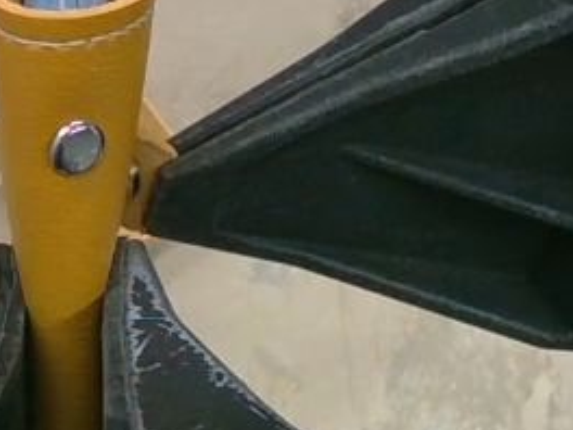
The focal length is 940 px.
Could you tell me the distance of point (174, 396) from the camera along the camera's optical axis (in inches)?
3.39

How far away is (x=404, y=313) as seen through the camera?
0.634m

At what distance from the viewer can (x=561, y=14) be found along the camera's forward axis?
0.148 m

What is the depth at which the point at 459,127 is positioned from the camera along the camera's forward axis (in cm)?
16.1

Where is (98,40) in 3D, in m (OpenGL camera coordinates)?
(-0.020, 0.019, -0.097)

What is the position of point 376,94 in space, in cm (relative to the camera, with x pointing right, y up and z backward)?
(1.4, 2.0, -15.5)

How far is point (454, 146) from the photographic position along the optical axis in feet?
0.536

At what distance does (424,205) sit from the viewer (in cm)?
17.1

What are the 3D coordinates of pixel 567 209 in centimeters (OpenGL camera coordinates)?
(4.6, 0.2, -16.6)

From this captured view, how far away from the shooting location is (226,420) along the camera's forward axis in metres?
0.081

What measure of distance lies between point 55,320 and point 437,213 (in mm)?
84

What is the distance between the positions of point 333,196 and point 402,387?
457 mm

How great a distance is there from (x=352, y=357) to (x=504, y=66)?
458 millimetres

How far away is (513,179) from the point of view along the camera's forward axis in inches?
6.56

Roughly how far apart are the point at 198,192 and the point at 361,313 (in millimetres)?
466

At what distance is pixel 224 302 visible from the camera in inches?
22.68

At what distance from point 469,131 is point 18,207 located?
84mm
